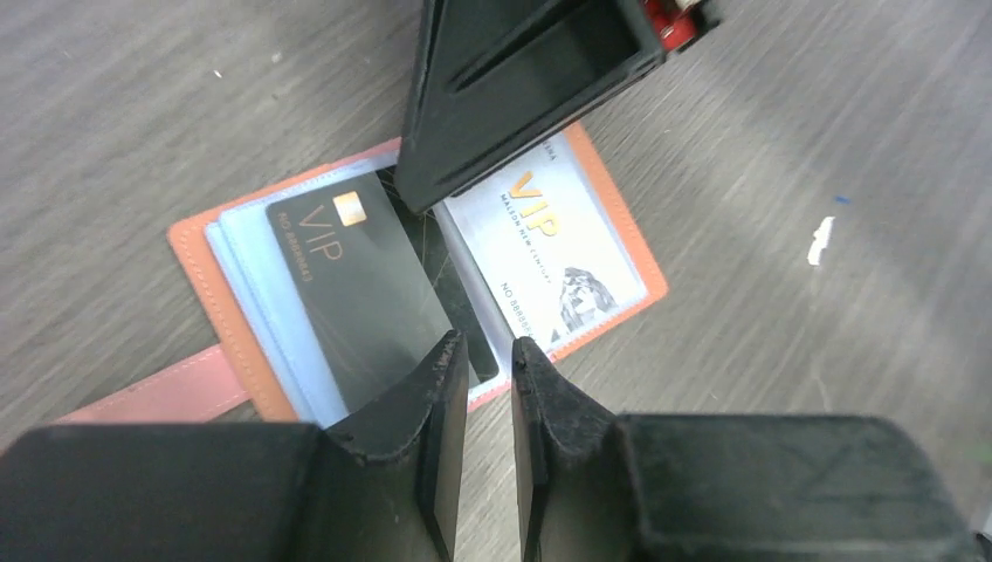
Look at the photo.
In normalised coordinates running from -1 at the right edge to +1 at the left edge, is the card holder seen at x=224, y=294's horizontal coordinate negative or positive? positive
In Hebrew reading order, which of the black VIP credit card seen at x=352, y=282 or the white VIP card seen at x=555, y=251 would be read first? the white VIP card
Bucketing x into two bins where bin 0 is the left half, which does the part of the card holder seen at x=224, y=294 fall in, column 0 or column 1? column 0
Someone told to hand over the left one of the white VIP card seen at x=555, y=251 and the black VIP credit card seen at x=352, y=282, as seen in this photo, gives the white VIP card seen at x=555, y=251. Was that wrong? yes
